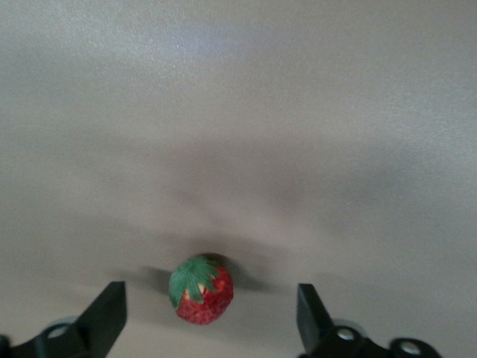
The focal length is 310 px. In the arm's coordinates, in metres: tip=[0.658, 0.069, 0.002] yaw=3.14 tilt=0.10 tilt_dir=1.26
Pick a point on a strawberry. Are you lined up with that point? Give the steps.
Strawberry: pixel (200, 282)
Spot straight below the gripper: (214, 290)
Error right in the picture ~ -0.006 m
Error up in the picture ~ 0.013 m
Picture right, in the arm's axes = (cos(yaw), sin(yaw)) = (cos(3.14), sin(3.14)) = (-1.000, 0.002)
Picture up, in the arm's axes = (-sin(yaw), cos(yaw)) = (-0.002, -1.000)
Move = error right * picture right + error up * picture up = -0.006 * (-1.000, 0.002) + 0.013 * (-0.002, -1.000) = (0.006, -0.013) m
Goal = tip + move = (0.658, 0.069) + (0.006, -0.013) = (0.664, 0.056) m
Distance to move = sqrt(0.006**2 + (-0.013)**2) = 0.014 m
Lined up (within 0.02 m)? 0.014 < 0.02, so yes
